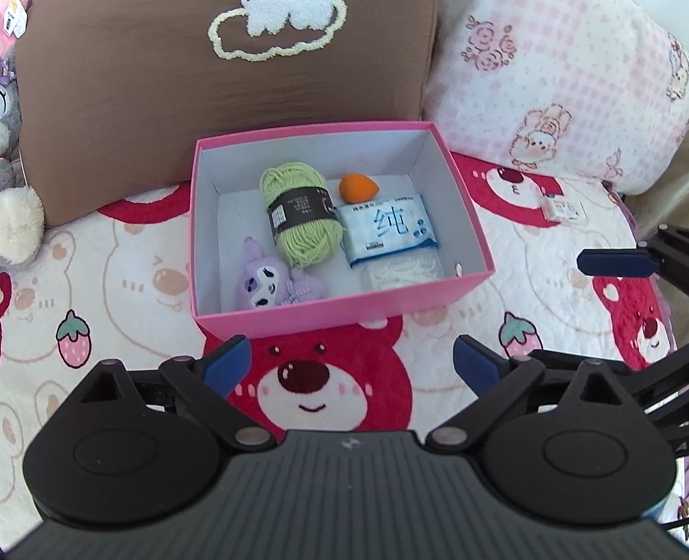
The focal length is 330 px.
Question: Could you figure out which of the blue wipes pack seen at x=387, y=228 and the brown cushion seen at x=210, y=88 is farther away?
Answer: The blue wipes pack

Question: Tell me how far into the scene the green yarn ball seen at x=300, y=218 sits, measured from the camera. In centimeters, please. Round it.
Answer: 35 centimetres

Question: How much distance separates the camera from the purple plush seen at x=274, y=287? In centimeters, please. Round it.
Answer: 35 centimetres

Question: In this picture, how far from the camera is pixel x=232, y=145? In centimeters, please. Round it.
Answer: 35 centimetres

